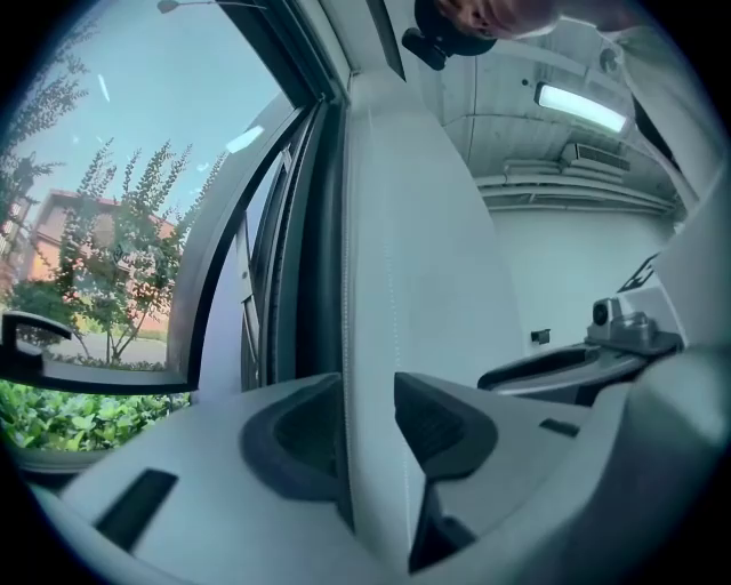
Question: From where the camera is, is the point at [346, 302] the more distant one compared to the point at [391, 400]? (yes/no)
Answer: Yes.

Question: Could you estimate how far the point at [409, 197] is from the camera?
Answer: 25.1 cm from the camera.

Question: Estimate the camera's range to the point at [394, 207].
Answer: 25.5 cm from the camera.

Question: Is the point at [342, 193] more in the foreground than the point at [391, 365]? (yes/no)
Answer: No.

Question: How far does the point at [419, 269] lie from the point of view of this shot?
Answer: It's 21.9 cm away.

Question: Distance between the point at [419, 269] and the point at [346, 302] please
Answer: About 10.9 cm, straight-line.

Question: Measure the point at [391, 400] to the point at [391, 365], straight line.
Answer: Estimated: 4.5 cm.

